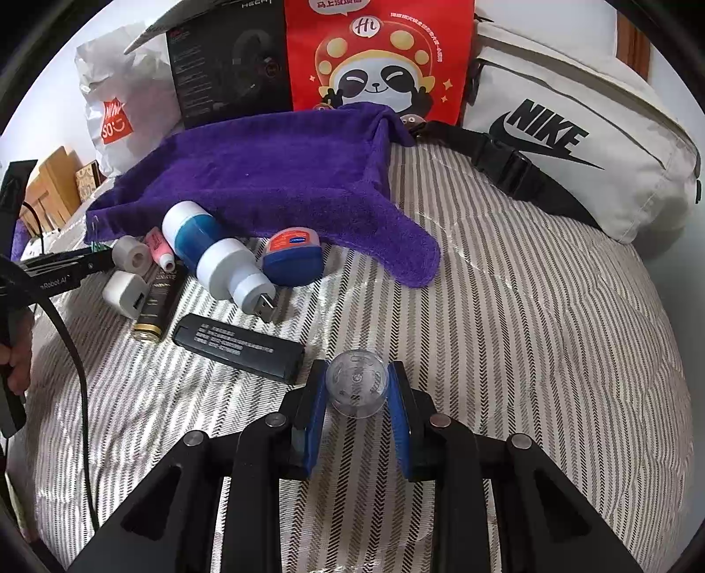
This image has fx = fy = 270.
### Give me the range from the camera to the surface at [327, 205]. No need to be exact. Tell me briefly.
16 cm, roughly.

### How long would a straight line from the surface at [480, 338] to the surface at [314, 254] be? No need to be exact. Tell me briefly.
Looks like 10 cm.

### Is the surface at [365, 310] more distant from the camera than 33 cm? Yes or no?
No.

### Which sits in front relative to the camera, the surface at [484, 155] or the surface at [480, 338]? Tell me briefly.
The closer one is the surface at [480, 338].

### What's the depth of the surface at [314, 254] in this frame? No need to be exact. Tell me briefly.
It's roughly 15 cm from the lens.

